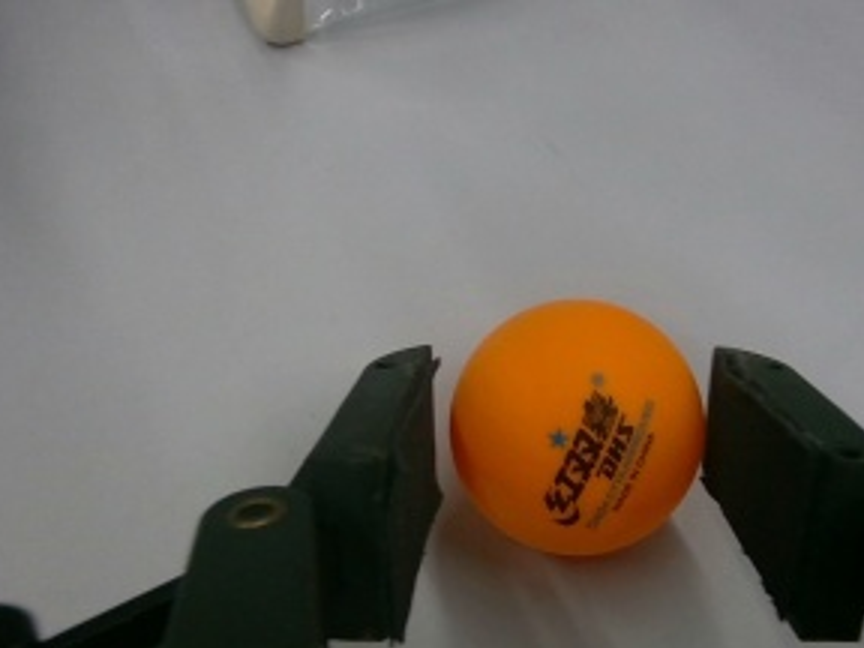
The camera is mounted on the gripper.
[request] Would the orange ping-pong ball @ (574, 430) go between two walls 2 centimeters apart?
[reply] no
[request] Give me the range from the camera to the orange ping-pong ball @ (574, 430). (in cm)
[reply] 8.1
